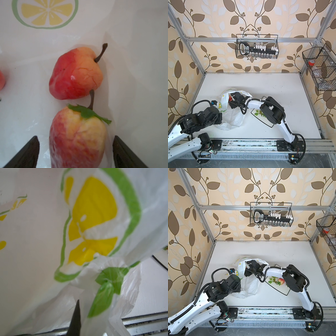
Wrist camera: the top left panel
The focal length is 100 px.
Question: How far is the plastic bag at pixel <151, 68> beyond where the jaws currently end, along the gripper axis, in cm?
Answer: 6.0 cm more.

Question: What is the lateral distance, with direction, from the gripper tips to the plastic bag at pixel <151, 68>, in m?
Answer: 0.100 m right, more or less.

